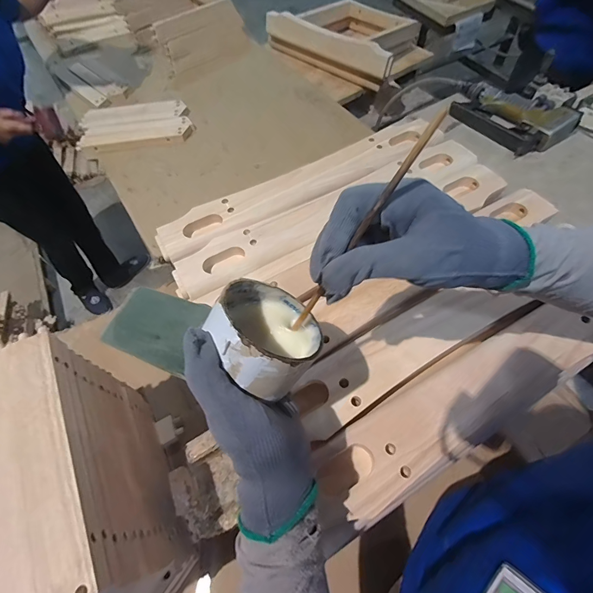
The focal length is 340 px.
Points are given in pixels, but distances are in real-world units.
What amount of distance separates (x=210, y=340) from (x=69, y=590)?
0.827 feet

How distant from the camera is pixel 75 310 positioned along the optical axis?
1.703m

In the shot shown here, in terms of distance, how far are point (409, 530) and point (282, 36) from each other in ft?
4.775

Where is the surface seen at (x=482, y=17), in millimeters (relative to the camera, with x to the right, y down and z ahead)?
(967, -1450, 1745)

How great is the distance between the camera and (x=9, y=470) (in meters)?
0.321

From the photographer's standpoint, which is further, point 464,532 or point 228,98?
point 228,98

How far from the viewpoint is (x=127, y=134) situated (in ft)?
3.107

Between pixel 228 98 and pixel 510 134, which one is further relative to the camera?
pixel 228 98

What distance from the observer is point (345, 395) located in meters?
0.350

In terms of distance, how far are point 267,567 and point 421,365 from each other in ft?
0.760

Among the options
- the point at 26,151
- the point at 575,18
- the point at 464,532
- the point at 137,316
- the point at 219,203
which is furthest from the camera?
the point at 26,151

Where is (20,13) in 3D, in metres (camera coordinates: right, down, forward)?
(-0.909, -0.932, 1.104)

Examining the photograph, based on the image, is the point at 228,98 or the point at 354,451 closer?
the point at 354,451

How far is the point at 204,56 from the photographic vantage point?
1.162 metres

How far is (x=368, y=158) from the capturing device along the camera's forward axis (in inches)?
21.53

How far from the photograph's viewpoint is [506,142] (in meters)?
0.649

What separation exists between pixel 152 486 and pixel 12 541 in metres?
0.195

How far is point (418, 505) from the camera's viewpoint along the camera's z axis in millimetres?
534

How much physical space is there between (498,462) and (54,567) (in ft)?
2.105

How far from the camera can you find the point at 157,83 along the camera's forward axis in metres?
1.164

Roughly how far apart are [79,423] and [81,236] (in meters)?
1.436

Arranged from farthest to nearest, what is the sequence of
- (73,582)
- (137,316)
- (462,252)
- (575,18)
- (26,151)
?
(26,151) → (575,18) → (73,582) → (137,316) → (462,252)

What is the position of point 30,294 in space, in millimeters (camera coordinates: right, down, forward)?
(-1385, -10, 1749)
